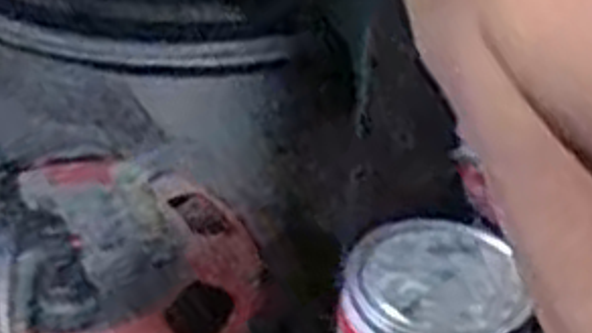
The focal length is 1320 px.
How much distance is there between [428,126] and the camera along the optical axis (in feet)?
3.041

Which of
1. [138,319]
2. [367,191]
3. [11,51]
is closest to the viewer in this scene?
[138,319]

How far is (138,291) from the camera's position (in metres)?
0.743

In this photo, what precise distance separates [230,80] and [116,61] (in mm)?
88

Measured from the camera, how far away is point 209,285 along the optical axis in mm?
759

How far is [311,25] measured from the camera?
1.048 meters

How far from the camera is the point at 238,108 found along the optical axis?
1.010 meters

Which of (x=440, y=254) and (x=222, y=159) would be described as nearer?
(x=440, y=254)

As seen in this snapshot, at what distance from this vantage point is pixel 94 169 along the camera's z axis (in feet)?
2.771

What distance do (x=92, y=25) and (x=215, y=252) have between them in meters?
0.317

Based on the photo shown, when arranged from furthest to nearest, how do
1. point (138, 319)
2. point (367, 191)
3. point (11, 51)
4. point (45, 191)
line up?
point (11, 51) → point (367, 191) → point (45, 191) → point (138, 319)

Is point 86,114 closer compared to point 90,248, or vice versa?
point 90,248

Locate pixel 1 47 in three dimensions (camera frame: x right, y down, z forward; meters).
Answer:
(-0.220, -0.088, 1.018)

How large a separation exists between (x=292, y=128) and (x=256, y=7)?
116mm

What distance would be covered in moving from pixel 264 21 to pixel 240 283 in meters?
0.333

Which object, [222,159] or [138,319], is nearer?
[138,319]

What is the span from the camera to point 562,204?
48.7cm

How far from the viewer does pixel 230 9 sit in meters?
1.043

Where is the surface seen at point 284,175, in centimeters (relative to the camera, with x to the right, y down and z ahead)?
(-0.8, 0.7, 95.7)

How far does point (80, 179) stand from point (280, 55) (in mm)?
265

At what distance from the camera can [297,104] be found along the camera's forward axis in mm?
1002

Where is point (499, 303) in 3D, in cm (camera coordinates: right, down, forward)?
(10.9, 7.3, 70.0)

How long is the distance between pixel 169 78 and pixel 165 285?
319mm
